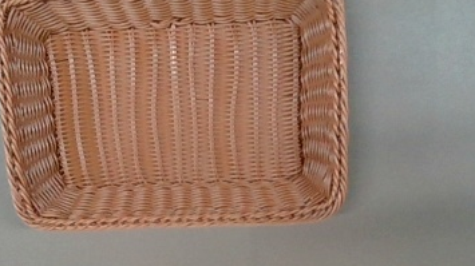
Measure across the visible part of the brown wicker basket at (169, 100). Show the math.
Real size ≈ 34.2 cm
Opposite edges: (2, 108), (345, 95)
Size in the image = sqrt((345 - 2)^2 + (108 - 95)^2) = 343 px
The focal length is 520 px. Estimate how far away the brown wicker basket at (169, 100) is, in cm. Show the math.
Distance from the camera = focal length * real size / size in the image = 520 * 34.2 / 343 = 51.8 cm
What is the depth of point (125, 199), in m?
0.570
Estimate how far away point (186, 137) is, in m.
0.578
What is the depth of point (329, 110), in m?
0.521
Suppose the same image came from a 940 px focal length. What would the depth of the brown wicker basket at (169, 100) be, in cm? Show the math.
Distance from the camera = focal length * real size / size in the image = 940 * 34.2 / 343 = 93.7 cm
